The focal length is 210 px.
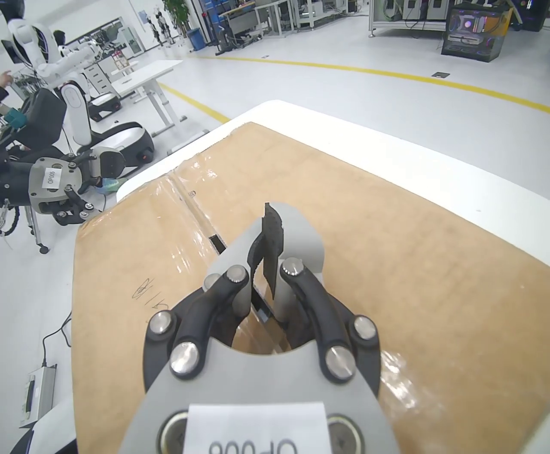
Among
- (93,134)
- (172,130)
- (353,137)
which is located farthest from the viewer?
(172,130)

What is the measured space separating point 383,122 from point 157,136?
229.4 cm

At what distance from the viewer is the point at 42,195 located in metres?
0.246

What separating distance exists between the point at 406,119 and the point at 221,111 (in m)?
1.859

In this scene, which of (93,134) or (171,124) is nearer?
(93,134)

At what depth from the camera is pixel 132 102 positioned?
3.597 m

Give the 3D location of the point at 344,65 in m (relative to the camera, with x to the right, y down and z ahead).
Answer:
(0.870, -1.746, 2.257)

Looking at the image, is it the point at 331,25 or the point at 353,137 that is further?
the point at 331,25

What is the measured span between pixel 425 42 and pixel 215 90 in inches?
105.40

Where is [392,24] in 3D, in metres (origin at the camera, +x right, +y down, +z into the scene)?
(1.588, -2.472, 2.379)

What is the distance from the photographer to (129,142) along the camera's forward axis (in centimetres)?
174.1

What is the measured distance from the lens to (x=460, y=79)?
1.533m

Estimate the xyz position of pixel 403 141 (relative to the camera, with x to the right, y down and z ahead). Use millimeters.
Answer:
(268, -154, 394)

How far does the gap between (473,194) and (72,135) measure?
7.841 ft

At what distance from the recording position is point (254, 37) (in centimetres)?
428.8

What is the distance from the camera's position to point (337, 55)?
2.509 m

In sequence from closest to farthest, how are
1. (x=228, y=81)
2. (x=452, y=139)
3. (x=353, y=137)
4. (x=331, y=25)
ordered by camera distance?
(x=353, y=137), (x=452, y=139), (x=228, y=81), (x=331, y=25)

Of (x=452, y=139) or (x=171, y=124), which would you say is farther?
(x=171, y=124)

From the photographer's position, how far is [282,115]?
0.597 metres

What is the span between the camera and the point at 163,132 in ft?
7.732

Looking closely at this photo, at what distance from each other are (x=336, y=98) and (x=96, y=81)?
4376mm

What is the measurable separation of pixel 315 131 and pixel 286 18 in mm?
5153

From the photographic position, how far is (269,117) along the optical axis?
61.2cm
